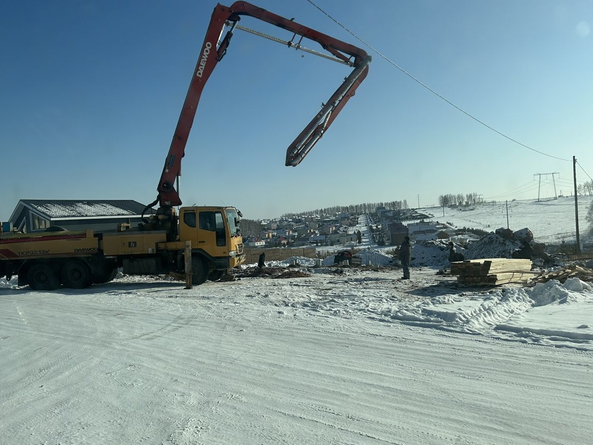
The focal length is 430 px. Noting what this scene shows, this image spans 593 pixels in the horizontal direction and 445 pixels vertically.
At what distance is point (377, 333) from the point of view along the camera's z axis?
7.67 meters

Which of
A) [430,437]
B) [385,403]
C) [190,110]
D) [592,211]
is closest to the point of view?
[430,437]

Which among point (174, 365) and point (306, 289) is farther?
point (306, 289)

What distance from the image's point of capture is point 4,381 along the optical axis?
5.58 m

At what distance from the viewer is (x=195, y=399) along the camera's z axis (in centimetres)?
475

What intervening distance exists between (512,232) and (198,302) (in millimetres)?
18630

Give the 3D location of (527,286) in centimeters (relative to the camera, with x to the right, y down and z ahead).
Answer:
(653, 181, 1220)

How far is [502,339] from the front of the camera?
6961 millimetres

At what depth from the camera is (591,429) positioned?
3838 mm

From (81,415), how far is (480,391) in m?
4.27

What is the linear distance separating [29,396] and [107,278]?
1239 cm

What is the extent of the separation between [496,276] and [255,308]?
695 centimetres

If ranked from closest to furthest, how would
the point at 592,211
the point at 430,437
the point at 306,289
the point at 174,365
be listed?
the point at 430,437
the point at 174,365
the point at 306,289
the point at 592,211

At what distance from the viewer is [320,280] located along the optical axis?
631 inches

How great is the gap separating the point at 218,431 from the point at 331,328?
4.44 metres

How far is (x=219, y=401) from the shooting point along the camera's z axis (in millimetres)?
4689

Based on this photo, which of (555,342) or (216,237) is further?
(216,237)

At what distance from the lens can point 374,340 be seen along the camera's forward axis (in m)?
7.18

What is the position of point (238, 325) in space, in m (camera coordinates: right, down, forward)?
(-1.16, 2.07, 8.64)

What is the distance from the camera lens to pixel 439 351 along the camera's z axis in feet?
21.2

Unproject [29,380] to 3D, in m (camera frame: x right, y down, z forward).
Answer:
(-3.44, 2.04, 5.57)

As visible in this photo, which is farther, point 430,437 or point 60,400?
point 60,400

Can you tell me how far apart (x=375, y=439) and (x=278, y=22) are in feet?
48.9
